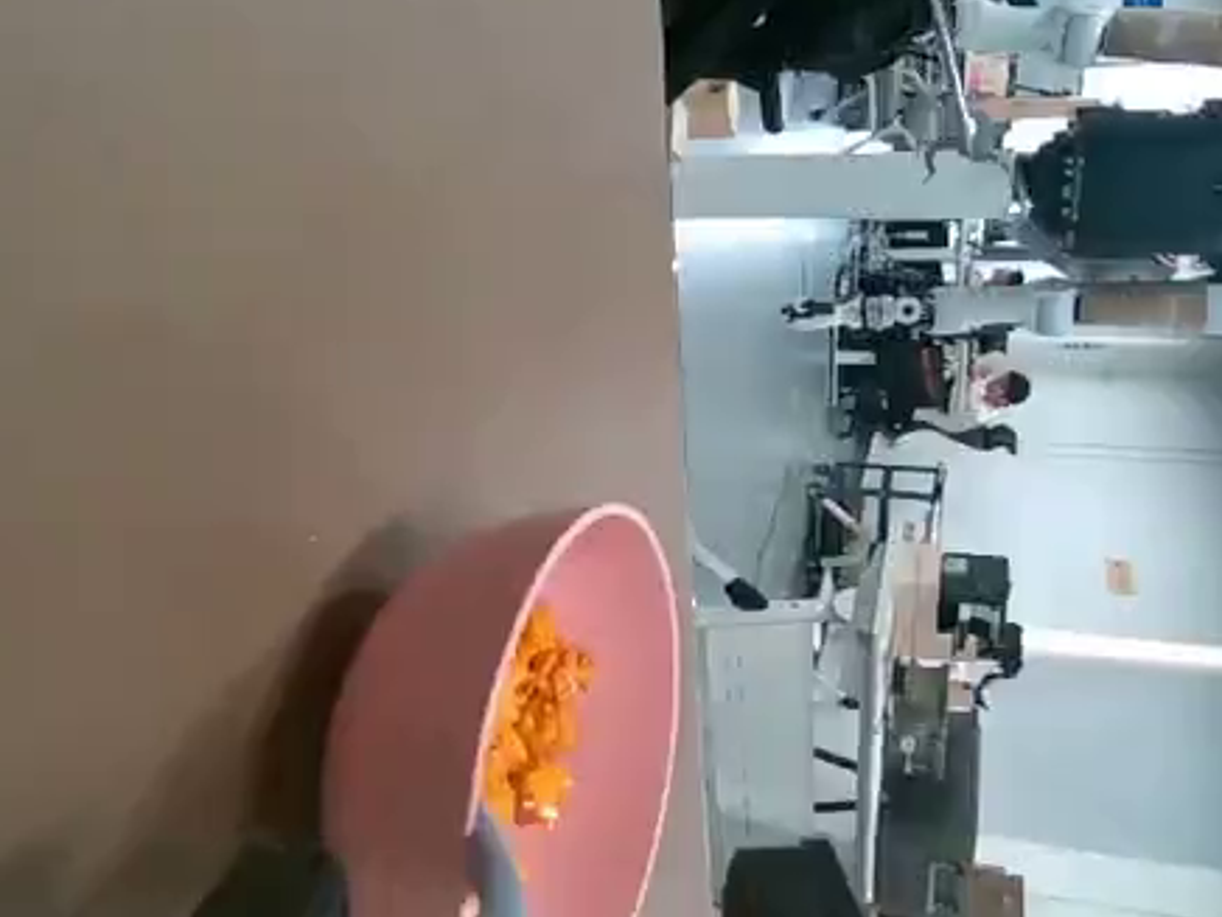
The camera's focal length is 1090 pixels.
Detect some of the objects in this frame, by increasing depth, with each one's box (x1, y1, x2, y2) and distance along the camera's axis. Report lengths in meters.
1. orange food piece: [482, 603, 594, 827]; 0.309 m
2. cardboard box: [1076, 283, 1211, 334]; 1.920 m
3. cardboard box: [891, 544, 956, 662]; 2.624 m

